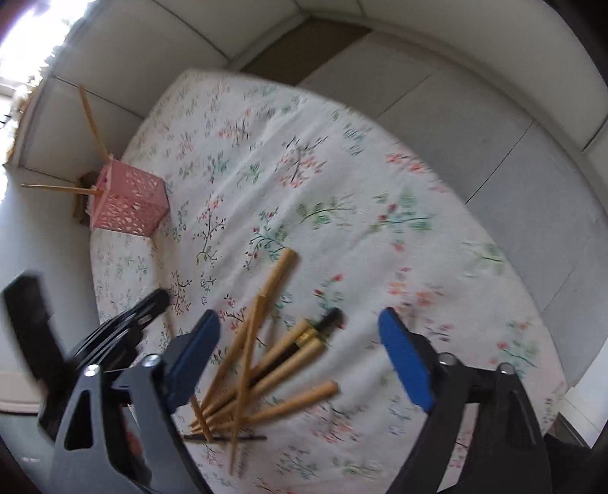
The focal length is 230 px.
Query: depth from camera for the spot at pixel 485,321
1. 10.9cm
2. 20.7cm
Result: 1. 10.9cm
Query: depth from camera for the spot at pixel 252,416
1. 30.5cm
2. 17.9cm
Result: 2. 17.9cm
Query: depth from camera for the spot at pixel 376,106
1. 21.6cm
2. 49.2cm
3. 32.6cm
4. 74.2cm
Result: 2. 49.2cm
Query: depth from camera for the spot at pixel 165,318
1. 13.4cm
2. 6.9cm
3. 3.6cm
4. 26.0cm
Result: 4. 26.0cm
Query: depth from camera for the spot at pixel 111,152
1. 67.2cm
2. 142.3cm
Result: 1. 67.2cm
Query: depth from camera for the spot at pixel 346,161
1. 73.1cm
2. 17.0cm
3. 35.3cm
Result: 2. 17.0cm
